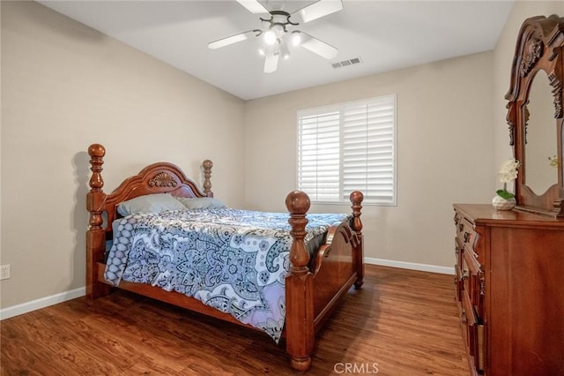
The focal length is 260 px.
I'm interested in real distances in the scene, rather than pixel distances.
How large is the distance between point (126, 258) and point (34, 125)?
143 centimetres

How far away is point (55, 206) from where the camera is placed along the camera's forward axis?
2.46m

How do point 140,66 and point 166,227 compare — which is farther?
point 140,66

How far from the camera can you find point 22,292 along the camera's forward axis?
2275mm

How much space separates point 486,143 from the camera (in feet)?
10.2

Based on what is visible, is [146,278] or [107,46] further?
[107,46]

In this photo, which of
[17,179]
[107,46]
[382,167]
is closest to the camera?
[17,179]

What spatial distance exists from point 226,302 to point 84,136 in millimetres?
2275

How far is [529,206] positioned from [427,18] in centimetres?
195

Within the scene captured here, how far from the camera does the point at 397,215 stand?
141 inches

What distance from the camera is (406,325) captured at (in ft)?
6.89

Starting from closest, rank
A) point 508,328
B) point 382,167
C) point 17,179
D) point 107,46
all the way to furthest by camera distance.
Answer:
point 508,328 → point 17,179 → point 107,46 → point 382,167

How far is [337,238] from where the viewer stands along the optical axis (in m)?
2.24

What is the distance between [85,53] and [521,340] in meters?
4.04

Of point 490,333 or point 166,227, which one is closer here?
point 490,333

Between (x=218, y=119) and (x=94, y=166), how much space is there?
2.13 metres

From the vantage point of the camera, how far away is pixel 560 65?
4.40 ft

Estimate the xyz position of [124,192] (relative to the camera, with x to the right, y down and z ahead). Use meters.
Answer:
(-1.72, 0.05, 2.87)

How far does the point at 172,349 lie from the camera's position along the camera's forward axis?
1.80 meters

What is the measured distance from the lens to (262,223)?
239cm

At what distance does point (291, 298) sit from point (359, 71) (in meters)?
3.23

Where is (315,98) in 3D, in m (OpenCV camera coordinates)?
(0.53, -1.44, 4.21)

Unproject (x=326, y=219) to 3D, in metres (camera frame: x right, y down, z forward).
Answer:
(0.44, 0.31, 2.58)
